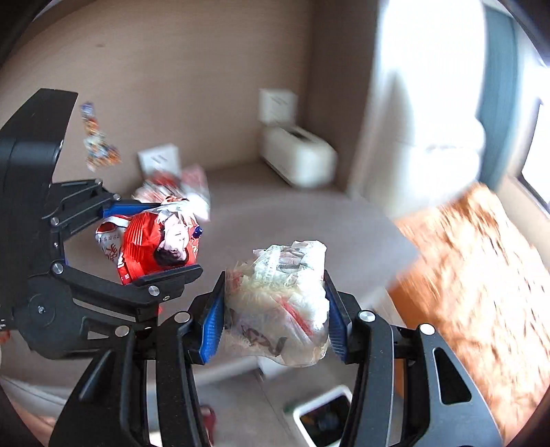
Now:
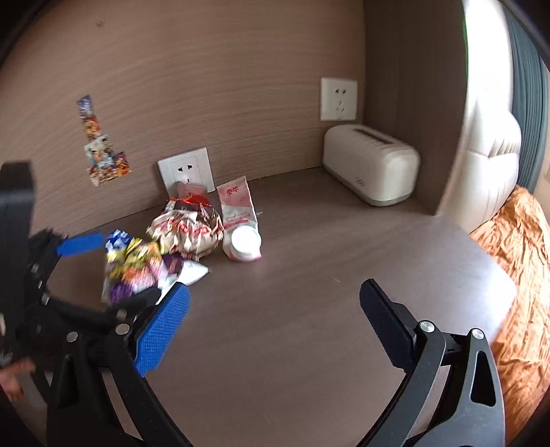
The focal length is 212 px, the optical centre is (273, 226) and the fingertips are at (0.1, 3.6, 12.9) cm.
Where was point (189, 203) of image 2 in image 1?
[161, 183]
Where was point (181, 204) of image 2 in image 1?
[155, 184]
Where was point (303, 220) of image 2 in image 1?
[239, 196]
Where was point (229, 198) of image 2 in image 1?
[190, 182]
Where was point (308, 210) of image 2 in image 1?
[244, 190]
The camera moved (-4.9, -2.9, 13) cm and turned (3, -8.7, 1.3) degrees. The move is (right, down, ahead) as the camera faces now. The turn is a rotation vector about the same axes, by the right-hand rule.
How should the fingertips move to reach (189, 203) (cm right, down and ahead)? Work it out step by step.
Match in image 1: (161, 183)
Lens distortion: too large to triangulate
Depth ≈ 27.4 cm
Right of the camera ≈ -11.6 cm
Down from the camera ≈ -3.1 cm
Offset = (right, down, depth) − fingertips = (-11.6, -3.1, 27.4) − (0.1, 3.6, 12.9) = (-11.7, -6.7, 14.5) cm
Would closing now pinch that exact spot? no
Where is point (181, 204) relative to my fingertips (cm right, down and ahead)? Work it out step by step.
Match in image 1: (155, 184)
Lens distortion: too large to triangulate
Depth ≈ 26.4 cm
Right of the camera ≈ -12.4 cm
Down from the camera ≈ -2.9 cm
Offset = (right, down, depth) − fingertips = (-12.4, -2.9, 26.4) − (0.1, 3.6, 12.9) = (-12.5, -6.5, 13.5) cm
Would closing now pinch that exact spot? no
